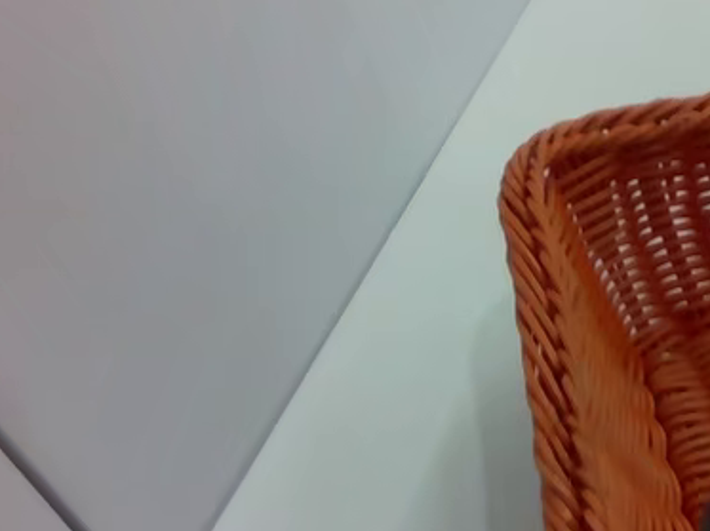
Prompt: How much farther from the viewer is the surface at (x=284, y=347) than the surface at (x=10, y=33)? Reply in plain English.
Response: From the camera, the surface at (x=284, y=347) is more distant than the surface at (x=10, y=33) by 15.1 cm.

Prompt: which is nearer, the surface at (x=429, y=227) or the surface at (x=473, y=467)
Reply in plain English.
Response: Of the surface at (x=429, y=227) and the surface at (x=473, y=467), the shallower in depth is the surface at (x=473, y=467).

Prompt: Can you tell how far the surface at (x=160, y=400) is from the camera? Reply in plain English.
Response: Measured from the camera, the surface at (x=160, y=400) is 49.9 cm away.

